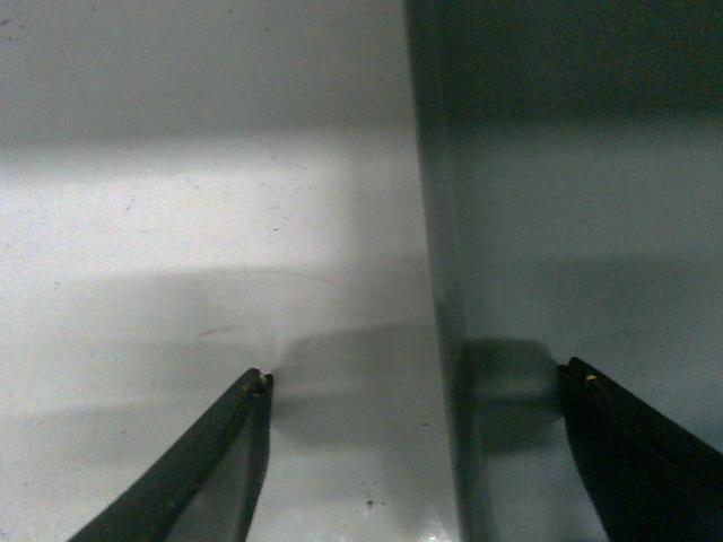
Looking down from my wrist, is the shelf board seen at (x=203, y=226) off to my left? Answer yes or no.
yes
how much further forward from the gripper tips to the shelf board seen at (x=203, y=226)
It's 2.7 centimeters.
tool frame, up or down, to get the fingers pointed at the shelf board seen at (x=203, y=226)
Move the gripper up.
